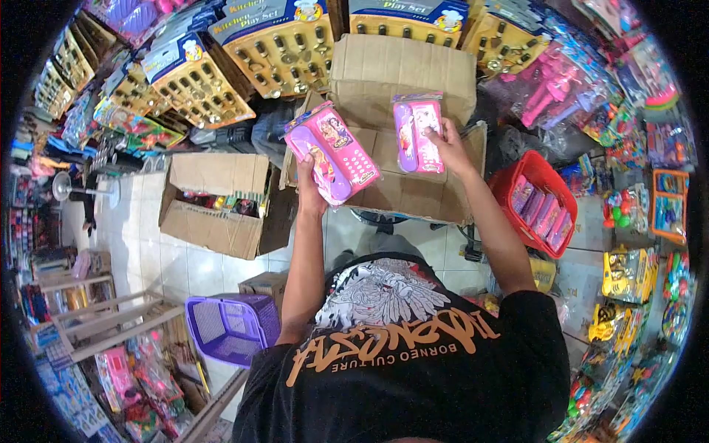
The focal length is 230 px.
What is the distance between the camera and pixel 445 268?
143.4 cm

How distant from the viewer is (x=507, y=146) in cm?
82.5

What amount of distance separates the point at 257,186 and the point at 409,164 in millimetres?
435

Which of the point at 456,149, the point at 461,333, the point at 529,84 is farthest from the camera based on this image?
the point at 529,84

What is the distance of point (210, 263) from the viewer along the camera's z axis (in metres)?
1.51

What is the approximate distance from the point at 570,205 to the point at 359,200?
0.87 metres

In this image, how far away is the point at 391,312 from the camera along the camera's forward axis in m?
0.28

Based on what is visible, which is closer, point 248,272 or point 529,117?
point 529,117

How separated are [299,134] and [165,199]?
27.44 inches

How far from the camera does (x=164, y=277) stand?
4.913 feet

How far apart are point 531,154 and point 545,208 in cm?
21.2

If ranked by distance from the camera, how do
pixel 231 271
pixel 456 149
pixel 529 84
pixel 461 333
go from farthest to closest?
pixel 231 271 > pixel 529 84 > pixel 456 149 > pixel 461 333

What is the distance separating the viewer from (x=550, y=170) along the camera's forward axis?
0.64 meters

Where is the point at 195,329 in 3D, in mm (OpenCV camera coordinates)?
(-708, 477, 740)

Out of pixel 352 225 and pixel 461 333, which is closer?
pixel 461 333

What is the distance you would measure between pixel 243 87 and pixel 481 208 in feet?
2.71

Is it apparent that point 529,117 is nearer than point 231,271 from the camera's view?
Yes

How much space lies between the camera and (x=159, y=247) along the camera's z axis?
149.0 centimetres

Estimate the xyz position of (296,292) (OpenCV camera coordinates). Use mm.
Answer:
(-111, 131, 404)

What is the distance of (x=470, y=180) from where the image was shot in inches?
15.89

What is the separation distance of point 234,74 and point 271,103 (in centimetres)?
40.2

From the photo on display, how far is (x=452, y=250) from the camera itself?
1.42 metres

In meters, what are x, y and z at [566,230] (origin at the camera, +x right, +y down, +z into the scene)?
(0.845, 0.032, 0.617)
